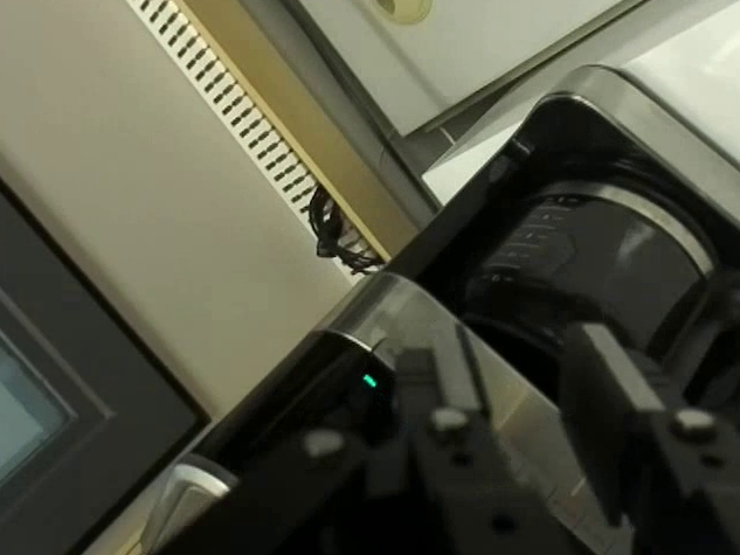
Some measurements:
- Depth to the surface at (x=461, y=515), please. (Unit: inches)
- 3.9 in.
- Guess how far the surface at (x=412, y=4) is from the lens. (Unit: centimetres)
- 84.5 cm.
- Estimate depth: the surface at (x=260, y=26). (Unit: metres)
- 0.795 m.
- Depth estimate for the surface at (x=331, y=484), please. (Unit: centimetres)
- 11.2 cm.
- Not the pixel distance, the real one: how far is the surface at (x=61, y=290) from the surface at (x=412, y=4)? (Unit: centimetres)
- 43.3 cm.
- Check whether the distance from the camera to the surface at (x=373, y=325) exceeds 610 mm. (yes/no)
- No.
